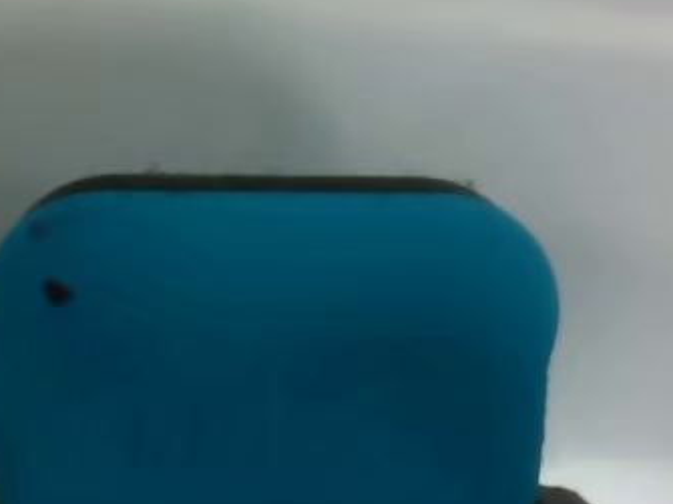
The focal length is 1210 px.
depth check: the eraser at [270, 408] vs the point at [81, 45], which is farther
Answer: the point at [81, 45]
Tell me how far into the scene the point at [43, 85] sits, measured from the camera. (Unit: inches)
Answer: 6.0 inches
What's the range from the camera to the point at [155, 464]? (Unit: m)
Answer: 0.118 meters
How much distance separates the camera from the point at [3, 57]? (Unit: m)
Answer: 0.151 meters
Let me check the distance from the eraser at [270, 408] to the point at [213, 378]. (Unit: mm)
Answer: 6 millimeters
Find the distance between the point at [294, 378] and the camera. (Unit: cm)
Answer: 11.9 centimeters
